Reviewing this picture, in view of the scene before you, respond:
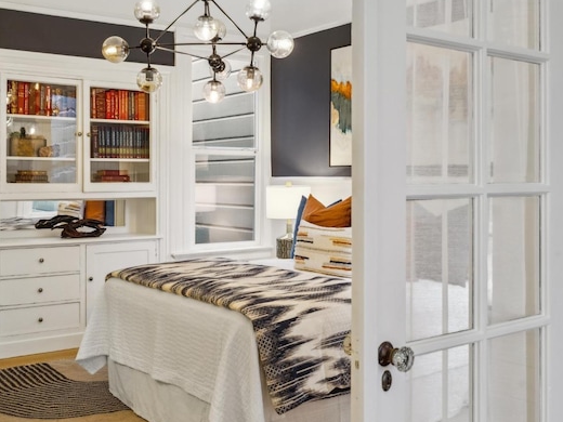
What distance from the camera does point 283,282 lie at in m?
3.75

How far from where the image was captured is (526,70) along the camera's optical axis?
191 cm

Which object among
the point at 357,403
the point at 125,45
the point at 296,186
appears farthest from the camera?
the point at 296,186

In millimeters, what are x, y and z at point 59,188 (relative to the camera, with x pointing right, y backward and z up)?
(-1770, -5398, 177)

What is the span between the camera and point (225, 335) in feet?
10.2

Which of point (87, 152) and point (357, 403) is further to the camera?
point (87, 152)

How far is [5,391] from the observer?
4.34m

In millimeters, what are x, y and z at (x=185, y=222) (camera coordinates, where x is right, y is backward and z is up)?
(-863, -6146, -102)

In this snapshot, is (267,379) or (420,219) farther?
(267,379)

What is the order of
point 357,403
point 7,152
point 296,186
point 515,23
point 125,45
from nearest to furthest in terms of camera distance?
point 357,403 < point 515,23 < point 125,45 < point 7,152 < point 296,186

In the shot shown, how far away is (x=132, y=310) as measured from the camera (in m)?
3.90

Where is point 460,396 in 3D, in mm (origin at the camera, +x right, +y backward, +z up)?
(449, -1730, -465)

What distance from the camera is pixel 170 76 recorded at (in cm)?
596

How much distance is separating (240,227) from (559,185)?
4816 mm

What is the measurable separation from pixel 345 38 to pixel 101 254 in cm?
276

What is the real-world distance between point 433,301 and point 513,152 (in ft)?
1.66

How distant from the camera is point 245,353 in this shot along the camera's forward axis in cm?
299

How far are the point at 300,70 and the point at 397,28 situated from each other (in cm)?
493

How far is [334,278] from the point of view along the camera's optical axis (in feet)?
12.8

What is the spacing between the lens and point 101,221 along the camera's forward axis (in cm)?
585

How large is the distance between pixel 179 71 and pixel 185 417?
3.47m

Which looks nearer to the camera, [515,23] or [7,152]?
[515,23]

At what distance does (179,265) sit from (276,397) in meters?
1.62
